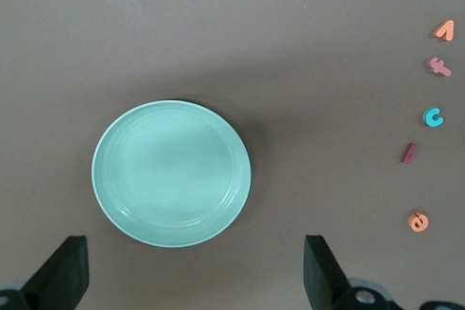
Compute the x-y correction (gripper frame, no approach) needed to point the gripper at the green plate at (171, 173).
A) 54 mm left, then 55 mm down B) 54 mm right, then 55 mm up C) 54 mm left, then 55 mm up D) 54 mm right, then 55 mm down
A)
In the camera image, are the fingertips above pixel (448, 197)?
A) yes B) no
B)
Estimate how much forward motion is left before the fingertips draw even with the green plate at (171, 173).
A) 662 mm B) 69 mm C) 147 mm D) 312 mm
D)
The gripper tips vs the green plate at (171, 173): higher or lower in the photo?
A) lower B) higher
A)
